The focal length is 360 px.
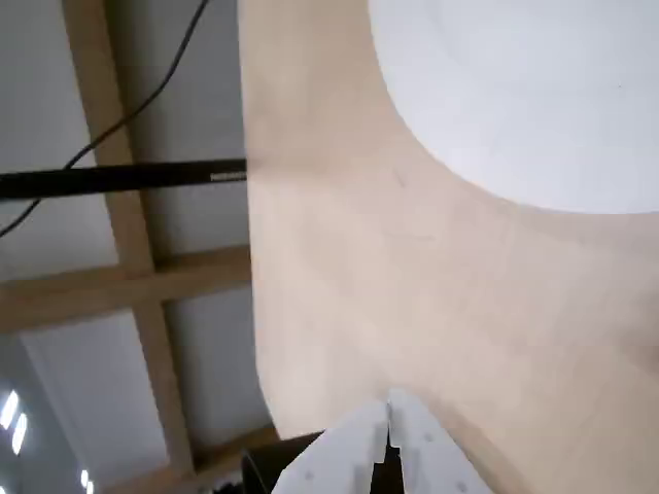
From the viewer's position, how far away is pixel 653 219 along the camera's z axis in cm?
7.5

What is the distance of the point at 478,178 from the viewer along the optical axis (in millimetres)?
104

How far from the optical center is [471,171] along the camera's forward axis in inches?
4.13

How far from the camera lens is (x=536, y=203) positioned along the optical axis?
9.1 cm

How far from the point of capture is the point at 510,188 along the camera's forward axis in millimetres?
97
